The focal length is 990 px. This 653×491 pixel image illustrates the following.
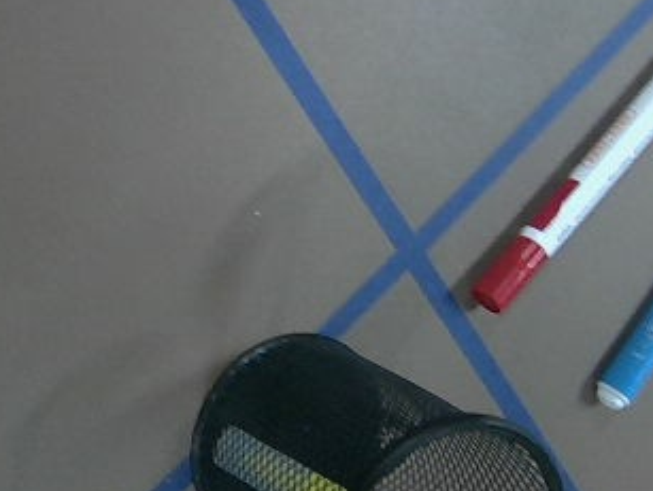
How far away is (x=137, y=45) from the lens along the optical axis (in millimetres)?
317

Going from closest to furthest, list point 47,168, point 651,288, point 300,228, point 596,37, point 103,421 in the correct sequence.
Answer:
point 47,168, point 103,421, point 300,228, point 596,37, point 651,288

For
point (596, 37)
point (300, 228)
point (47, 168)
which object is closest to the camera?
point (47, 168)

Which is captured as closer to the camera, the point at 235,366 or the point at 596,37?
the point at 235,366

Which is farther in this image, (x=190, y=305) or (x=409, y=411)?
(x=190, y=305)

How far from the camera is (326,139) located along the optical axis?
362 millimetres

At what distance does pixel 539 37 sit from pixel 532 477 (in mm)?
174

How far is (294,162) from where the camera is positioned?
357mm

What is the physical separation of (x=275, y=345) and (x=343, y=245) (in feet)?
0.150

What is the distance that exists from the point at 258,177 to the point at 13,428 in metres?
0.120

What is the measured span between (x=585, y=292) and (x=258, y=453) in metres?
0.181

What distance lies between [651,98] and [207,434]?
0.238 m

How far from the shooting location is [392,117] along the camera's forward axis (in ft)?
1.231

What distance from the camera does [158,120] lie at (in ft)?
1.071

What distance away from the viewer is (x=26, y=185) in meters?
0.308

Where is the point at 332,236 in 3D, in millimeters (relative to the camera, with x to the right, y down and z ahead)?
(2, -3, 372)

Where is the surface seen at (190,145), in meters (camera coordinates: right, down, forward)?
(-0.047, -0.034, 0.334)

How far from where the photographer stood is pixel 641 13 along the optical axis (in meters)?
0.430

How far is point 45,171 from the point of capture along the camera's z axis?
310mm

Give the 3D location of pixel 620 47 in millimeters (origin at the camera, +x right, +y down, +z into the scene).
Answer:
(122, -83, 428)

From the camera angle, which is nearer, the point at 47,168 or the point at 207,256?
the point at 47,168

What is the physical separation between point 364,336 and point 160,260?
0.307 feet

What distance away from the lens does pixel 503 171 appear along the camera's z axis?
40.9 centimetres
